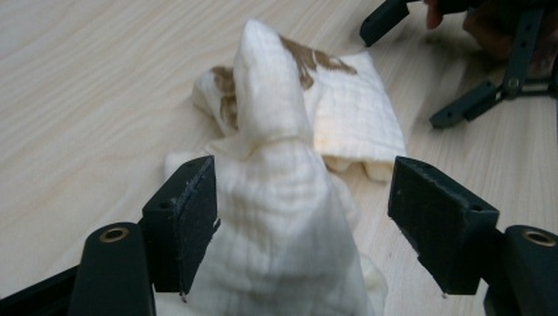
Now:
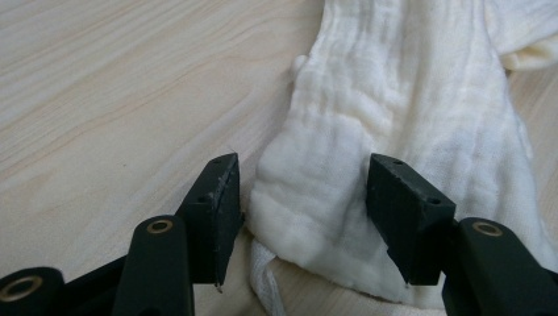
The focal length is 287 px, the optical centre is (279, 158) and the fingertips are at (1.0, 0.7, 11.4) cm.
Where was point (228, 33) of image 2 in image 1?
[104, 133]
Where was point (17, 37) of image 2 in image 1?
out of view
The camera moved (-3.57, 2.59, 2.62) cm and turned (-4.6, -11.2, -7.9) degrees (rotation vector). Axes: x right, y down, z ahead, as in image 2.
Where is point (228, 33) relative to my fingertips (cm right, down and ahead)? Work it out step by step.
Match in image 1: (104, 133)
Lens distortion: small
Corrected for the turn = (104, 133) rotated by (4.6, 11.2, 7.9) degrees = (178, 94)
Disparity in y = 94 - 33 = 61 px
Pixels from centre = 94 - 158 = -64 px
Depth = (focal length · move down - pixels from centre · move ahead) / disparity = (287 · 2.59 - (-64) · 2.62) / 61 = (743.33 - (-167.68)) / 61 = 911.01 / 61 = 14.9 cm
Right of the camera = (x - centre x) · depth / focal length = (228 - 279) · 14.9 / 287 = -2.6 cm
Down from the camera = (y - centre y) · depth / focal length = (33 - 158) · 14.9 / 287 = -6.5 cm
Offset = (right, down, depth) - fingertips = (-2.6, -6.5, 14.9) - (1.0, 0.7, 11.4) = (-3.6, -7.2, 3.5) cm
Would the fingertips close on that exact spot? no
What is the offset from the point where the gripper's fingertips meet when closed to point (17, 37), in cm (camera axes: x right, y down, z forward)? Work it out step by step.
Match in image 1: out of view, so can't triangulate
Depth ≈ 14.0 cm
Right of the camera = (x - centre x) · depth / focal length = (17 - 279) · 14.0 / 287 = -12.8 cm
Down from the camera = (y - centre y) · depth / focal length = (37 - 158) · 14.0 / 287 = -5.9 cm
Offset = (right, down, depth) - fingertips = (-12.8, -5.9, 14.0) - (1.0, 0.7, 11.4) = (-13.8, -6.6, 2.6) cm
Would the fingertips close on that exact spot? no
